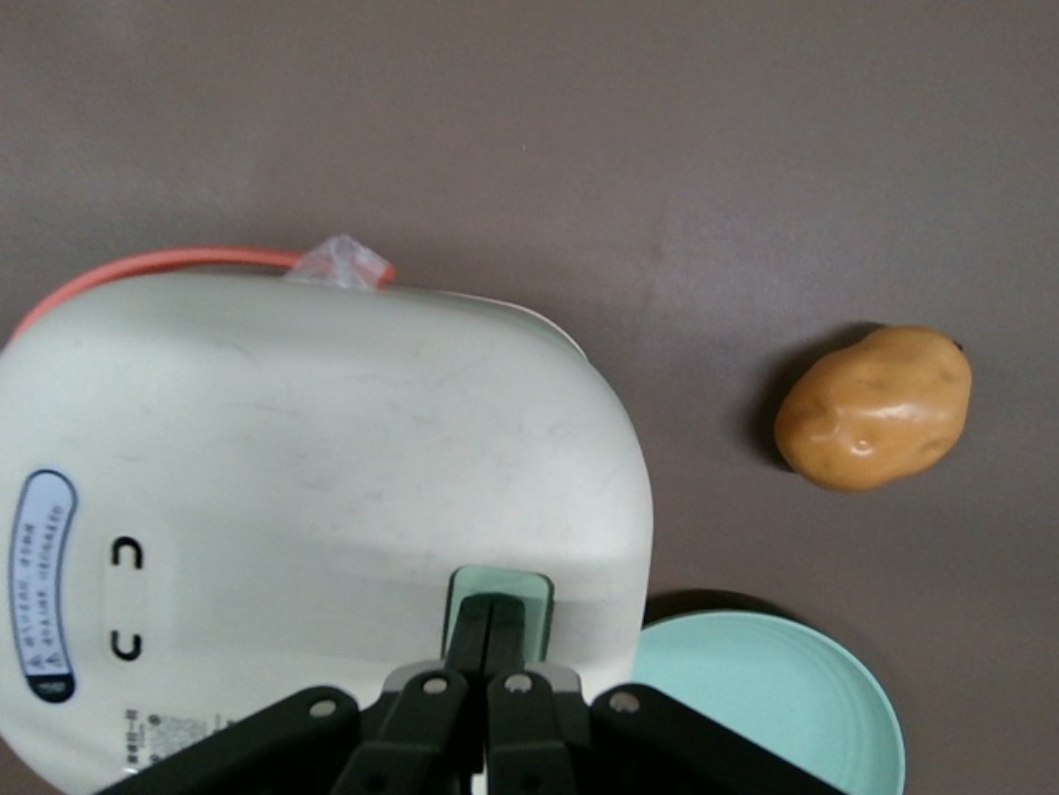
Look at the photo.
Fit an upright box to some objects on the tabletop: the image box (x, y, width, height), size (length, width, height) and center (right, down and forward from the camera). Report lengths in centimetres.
1. yellow potato: [774, 326, 197, 164]; [8.6, 6.0, 5.5]; [15.7, 0.4, 30.2] cm

